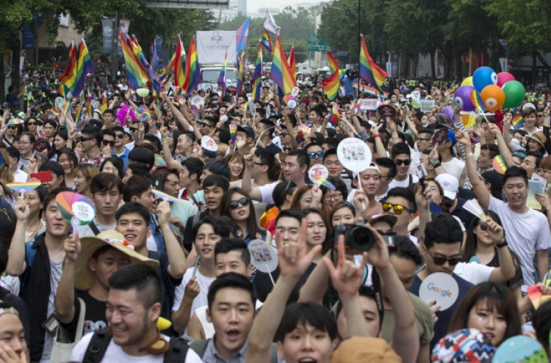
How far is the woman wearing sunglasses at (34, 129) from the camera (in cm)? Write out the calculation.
Opposite edges: (30, 117), (35, 138)
True size ≈ 36.2 cm
Size in the image = sqrt((35 - 30)^2 + (138 - 117)^2) = 22 px
Focal length ≈ 870 px
Distance from the camera = focal length * true size / size in the image = 870 * 36.2 / 22 = 1431.5 cm
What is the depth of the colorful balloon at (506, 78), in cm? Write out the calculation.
Opposite edges: (497, 79), (515, 79)
True size ≈ 28.3 cm
Size in the image = 515 - 497 = 18 px
Distance from the camera = focal length * true size / size in the image = 870 * 28.3 / 18 = 1367.8 cm
